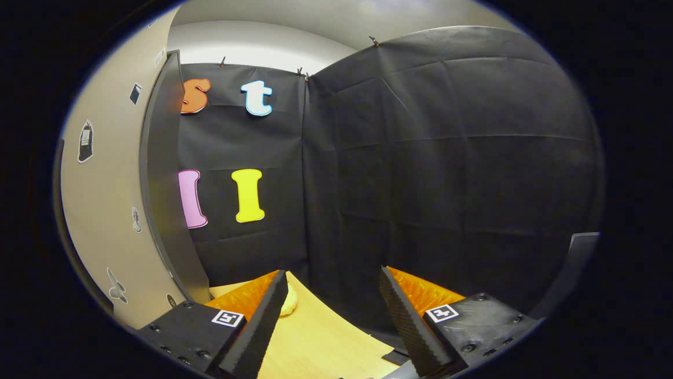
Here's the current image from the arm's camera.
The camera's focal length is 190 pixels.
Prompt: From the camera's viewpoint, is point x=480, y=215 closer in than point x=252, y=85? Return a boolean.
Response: True

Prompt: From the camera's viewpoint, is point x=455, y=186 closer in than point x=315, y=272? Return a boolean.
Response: True

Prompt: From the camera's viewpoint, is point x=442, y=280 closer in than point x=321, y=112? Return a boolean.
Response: True

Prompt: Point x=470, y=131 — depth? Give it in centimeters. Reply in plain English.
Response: Its depth is about 48.8 centimetres.

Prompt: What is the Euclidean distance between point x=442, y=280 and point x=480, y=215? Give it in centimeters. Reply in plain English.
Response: roughly 31.6 centimetres

